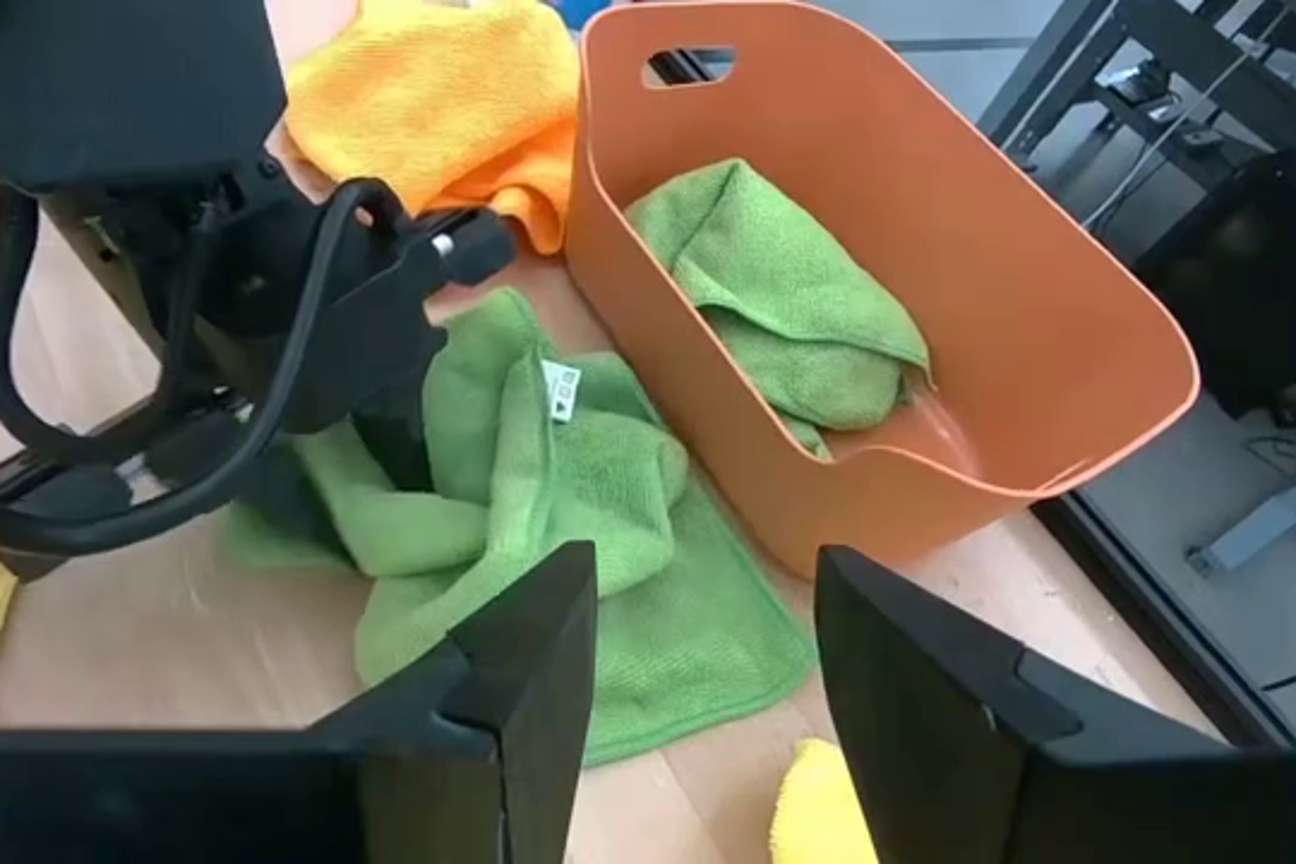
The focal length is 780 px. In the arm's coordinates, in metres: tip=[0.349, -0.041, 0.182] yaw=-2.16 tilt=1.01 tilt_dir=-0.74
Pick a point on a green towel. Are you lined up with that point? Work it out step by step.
Green towel: at (546, 481)
Spot straight below the gripper: (537, 824)
Gap right in the image ≈ -0.012 m
Gap up in the image ≈ 0.090 m
Image right, in the arm's axes = (cos(yaw), sin(yaw)) = (cos(-2.16), sin(-2.16)) = (-0.556, -0.831)
Image up, in the arm's axes = (-sin(yaw), cos(yaw)) = (0.831, -0.556)
Move = gap right * image right + gap up * image up = -0.012 * (-0.556, -0.831) + 0.090 * (0.831, -0.556) = (0.081, -0.040) m
Goal = tip + move = (0.349, -0.041) + (0.081, -0.040) = (0.430, -0.081) m
Distance to move = sqrt(0.081^2 + (-0.040)^2) = 0.090 m
Lined up (within 0.02 m)? 0.090 >= 0.02, so no
